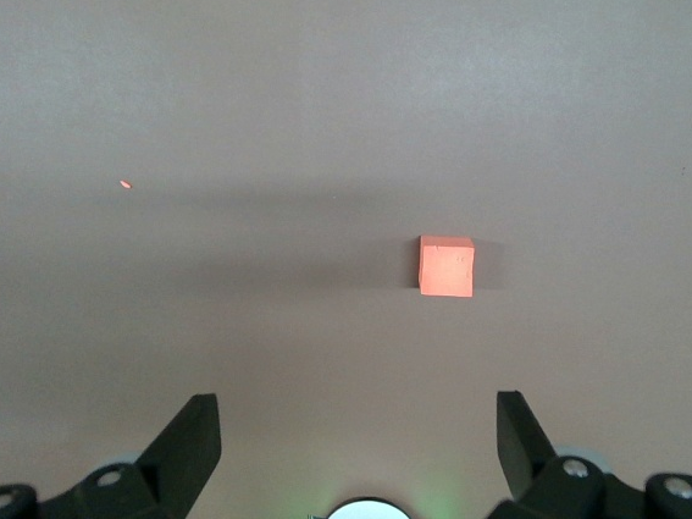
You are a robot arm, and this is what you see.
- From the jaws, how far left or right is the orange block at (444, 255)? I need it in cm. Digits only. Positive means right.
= 7.8
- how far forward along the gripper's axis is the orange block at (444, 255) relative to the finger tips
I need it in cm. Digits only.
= 38.4
